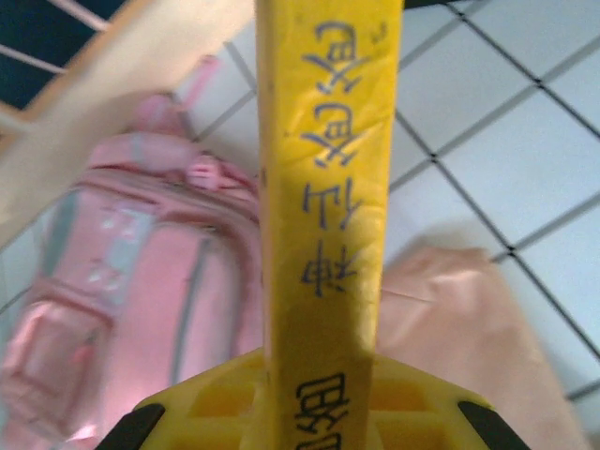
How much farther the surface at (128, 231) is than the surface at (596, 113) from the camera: 10.6 cm.
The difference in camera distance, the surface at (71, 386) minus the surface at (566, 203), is 10.4 cm.
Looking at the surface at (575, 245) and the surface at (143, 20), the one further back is the surface at (143, 20).
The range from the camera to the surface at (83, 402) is 35.7 cm.
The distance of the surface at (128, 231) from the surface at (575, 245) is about 39.6 cm.
